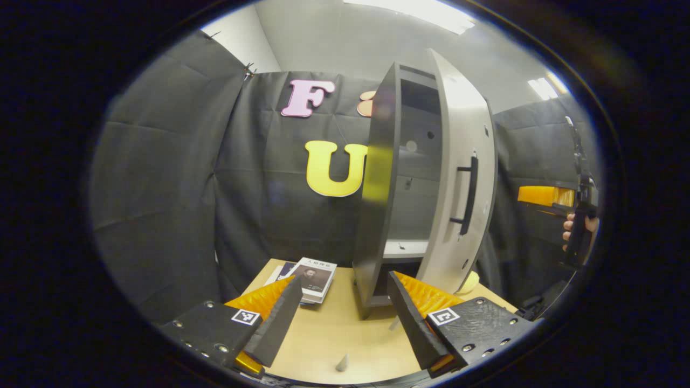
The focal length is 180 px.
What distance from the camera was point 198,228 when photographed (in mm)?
651

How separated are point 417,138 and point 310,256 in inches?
35.91

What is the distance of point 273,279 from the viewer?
0.637 metres

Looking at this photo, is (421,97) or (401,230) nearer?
(421,97)

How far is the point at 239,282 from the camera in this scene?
871mm

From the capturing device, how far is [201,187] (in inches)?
26.95

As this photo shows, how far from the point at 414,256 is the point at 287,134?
0.921 metres

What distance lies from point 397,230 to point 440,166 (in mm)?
412

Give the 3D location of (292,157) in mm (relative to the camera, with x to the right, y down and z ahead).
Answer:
(-282, -244, 889)

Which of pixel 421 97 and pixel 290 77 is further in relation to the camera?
pixel 290 77

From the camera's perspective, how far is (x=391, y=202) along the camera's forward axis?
419mm

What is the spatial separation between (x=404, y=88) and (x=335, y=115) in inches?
21.76

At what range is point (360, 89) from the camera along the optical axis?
3.192 ft

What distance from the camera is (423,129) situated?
722 millimetres

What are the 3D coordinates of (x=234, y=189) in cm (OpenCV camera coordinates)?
(-62.5, -4.8, 83.2)

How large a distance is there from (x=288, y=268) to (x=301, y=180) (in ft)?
1.662

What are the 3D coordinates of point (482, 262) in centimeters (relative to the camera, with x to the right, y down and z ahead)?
(107.3, 58.3, 92.6)

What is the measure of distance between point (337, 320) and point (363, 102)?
1.345 m

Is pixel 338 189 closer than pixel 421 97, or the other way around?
pixel 421 97

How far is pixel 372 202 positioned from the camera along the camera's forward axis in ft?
1.824

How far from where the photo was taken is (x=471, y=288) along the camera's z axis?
1.930 feet
